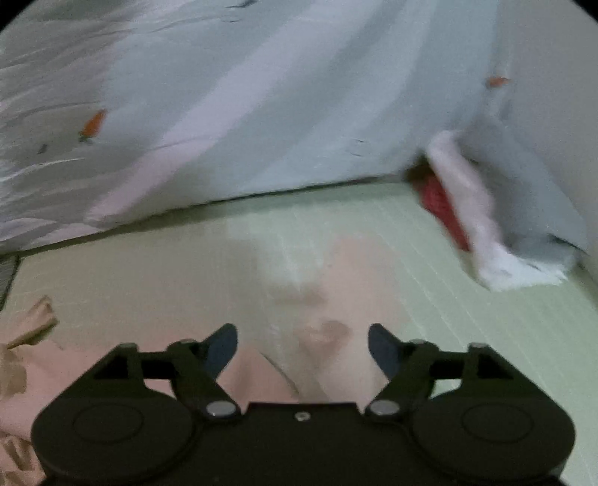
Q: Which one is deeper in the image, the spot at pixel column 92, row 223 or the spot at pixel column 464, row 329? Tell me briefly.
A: It would be the spot at pixel column 92, row 223.
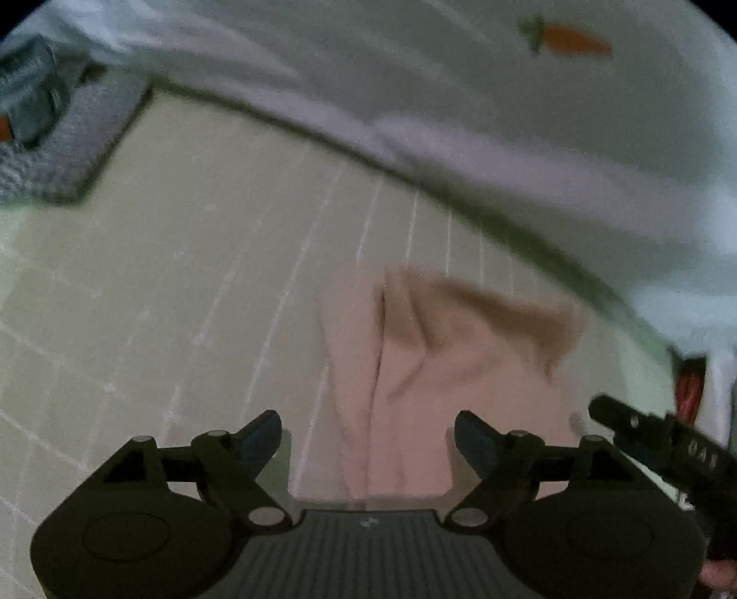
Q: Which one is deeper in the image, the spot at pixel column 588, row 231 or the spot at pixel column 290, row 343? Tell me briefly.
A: It would be the spot at pixel column 588, row 231.
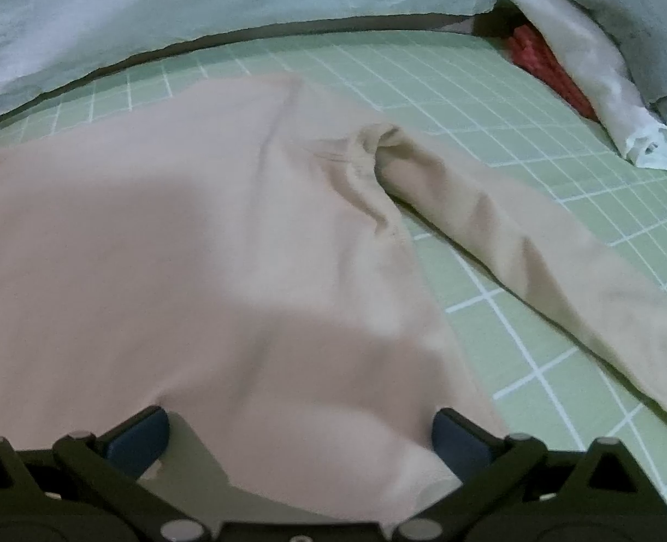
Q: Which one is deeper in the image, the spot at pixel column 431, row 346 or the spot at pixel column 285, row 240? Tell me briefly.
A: It would be the spot at pixel column 285, row 240.
